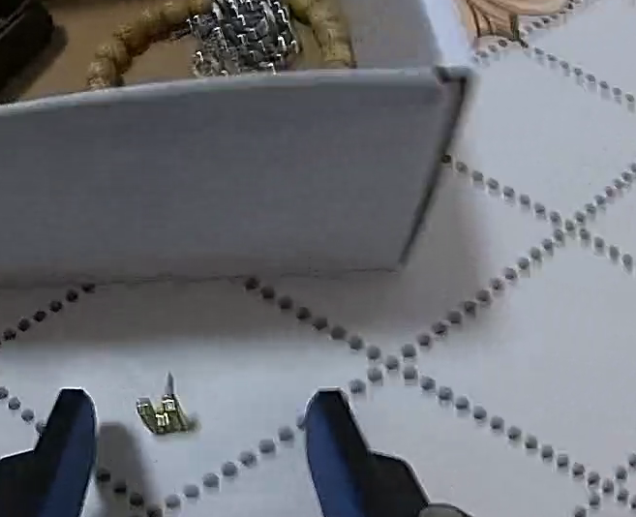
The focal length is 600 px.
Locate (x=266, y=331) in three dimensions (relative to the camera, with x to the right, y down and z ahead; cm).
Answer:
(-1.2, 1.7, 13.7)

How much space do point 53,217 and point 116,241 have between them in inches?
0.61

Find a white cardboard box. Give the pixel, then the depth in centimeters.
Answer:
(59,168), 9.2 centimeters

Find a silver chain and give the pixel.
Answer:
(248,18)

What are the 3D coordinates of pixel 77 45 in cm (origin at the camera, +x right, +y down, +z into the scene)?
(-7.5, -6.9, 17.2)

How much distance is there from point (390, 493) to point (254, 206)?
57mm

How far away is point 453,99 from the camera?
86 millimetres

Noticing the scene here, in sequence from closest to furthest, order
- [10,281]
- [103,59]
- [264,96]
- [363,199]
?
[264,96], [363,199], [10,281], [103,59]

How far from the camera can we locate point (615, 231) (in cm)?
15.0

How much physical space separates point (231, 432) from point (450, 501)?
51 mm

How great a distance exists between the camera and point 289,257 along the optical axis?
13.4 centimetres

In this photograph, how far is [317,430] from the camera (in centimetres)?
11.0

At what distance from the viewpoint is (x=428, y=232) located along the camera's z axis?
0.148m

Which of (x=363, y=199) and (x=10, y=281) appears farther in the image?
(x=10, y=281)

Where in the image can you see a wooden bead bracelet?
(127, 43)

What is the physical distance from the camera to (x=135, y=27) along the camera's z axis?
0.168m

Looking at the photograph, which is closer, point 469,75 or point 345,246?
point 469,75

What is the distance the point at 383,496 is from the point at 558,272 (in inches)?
3.30

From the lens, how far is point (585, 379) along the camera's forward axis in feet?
0.439

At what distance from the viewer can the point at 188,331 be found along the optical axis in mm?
136

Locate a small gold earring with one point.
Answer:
(163, 412)
